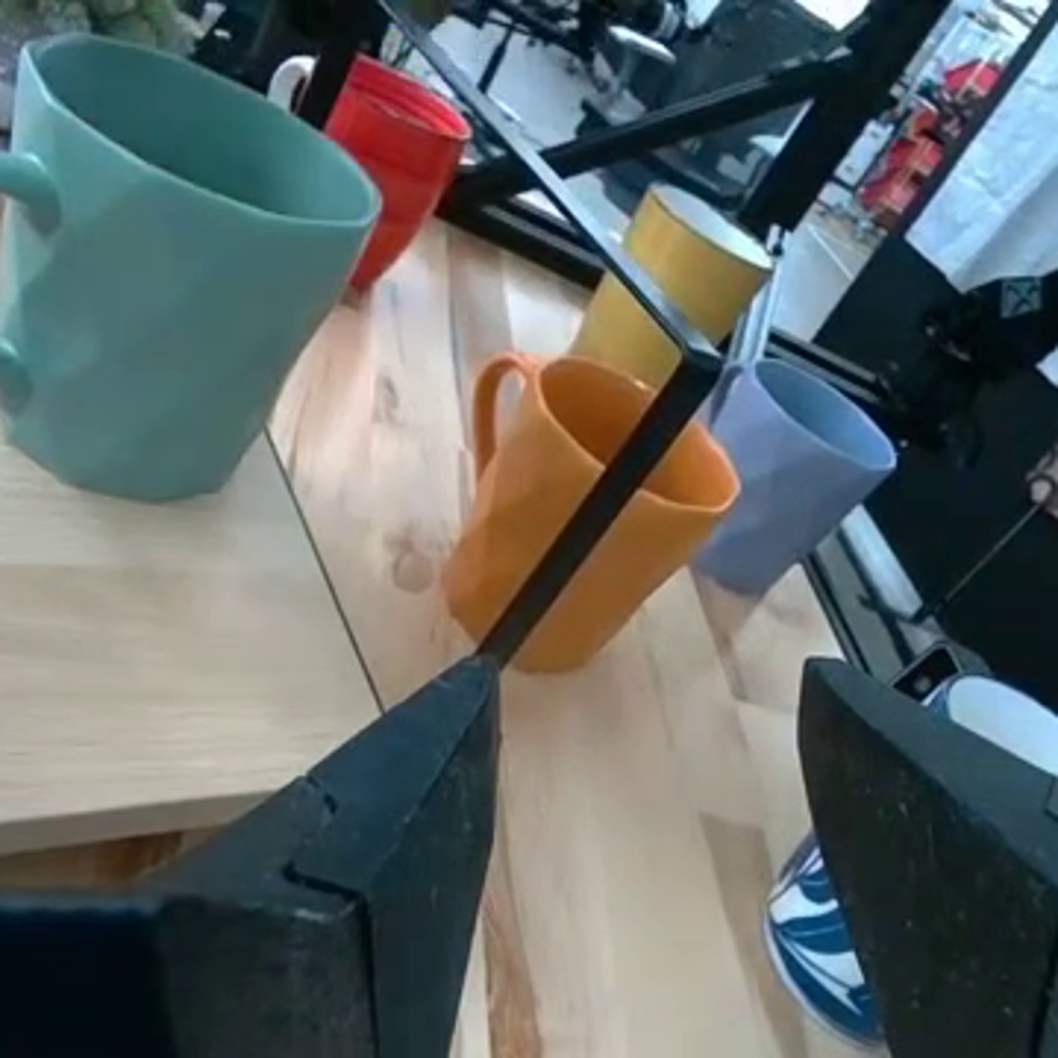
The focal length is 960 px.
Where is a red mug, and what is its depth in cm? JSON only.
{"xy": [404, 130], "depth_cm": 48.2}
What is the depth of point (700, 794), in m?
0.37
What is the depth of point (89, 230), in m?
0.22
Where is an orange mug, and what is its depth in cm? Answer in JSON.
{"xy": [586, 401], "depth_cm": 37.8}
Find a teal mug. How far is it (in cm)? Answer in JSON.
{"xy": [189, 221], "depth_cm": 22.5}
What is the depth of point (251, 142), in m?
0.28
